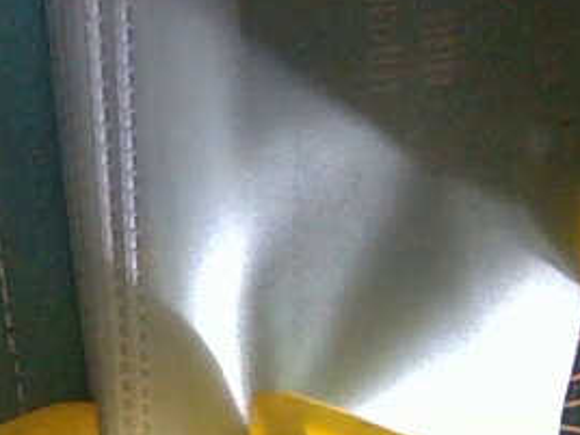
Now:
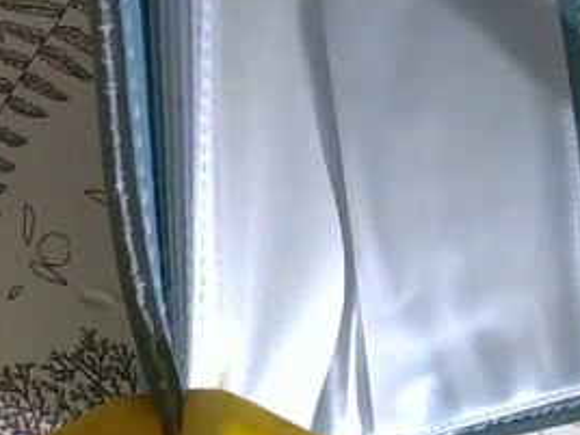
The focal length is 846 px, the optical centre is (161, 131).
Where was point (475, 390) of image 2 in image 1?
out of view
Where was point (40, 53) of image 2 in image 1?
out of view
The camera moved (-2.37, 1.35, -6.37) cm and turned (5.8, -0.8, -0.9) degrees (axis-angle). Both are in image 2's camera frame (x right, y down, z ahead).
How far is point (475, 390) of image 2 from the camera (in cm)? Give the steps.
Match in image 1: out of view, so can't triangulate
Depth by eye ≈ 16.7 cm
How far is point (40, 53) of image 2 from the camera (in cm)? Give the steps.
Match in image 1: out of view, so can't triangulate
Depth by eye ≈ 14.8 cm
